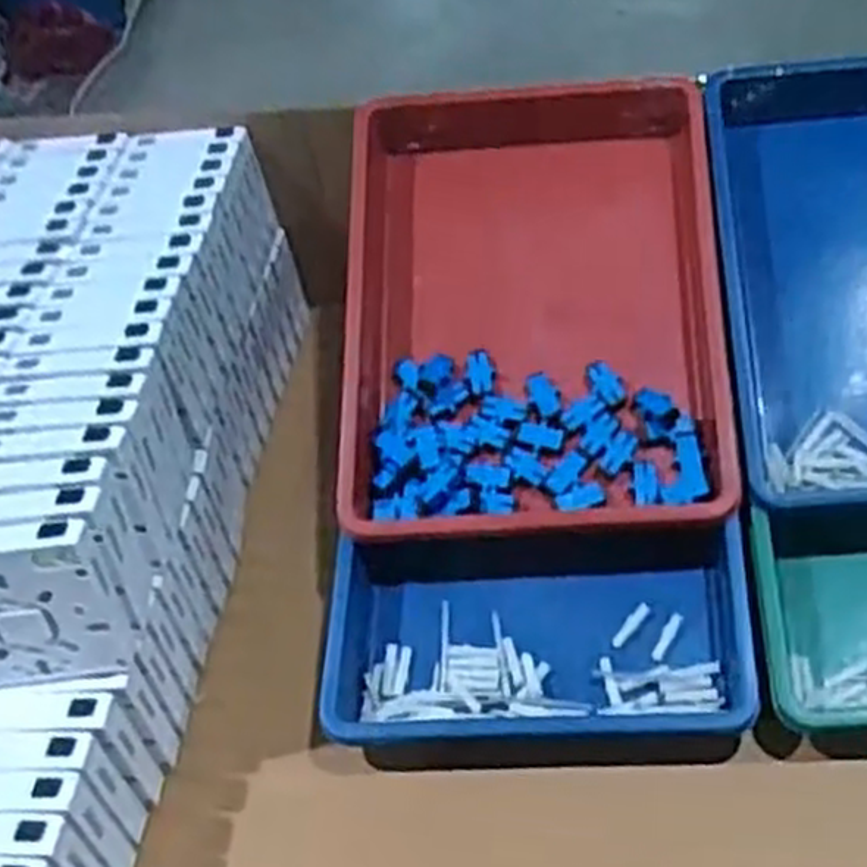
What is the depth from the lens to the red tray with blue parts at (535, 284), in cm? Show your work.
Opposite edges: (538, 86), (538, 532)
True span across the view ≈ 28.8 cm
Span in pixels = 532 - 86 = 446 px
Focal length ≈ 1090 px
Depth = focal length · true span / span in pixels = 1090 · 28.8 / 446 = 70.4 cm
